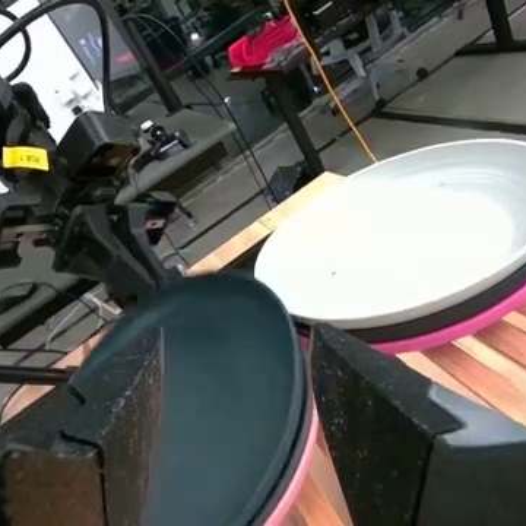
Operator: Is the gripper more to the left than the pink plate at column 523, row 297 is?
Robot: Yes.
Operator: Along the direction of approach, how far does the pink plate at column 523, row 297 lie ahead of the tips in cm? A rough figure will do.
Robot: 12 centimeters.
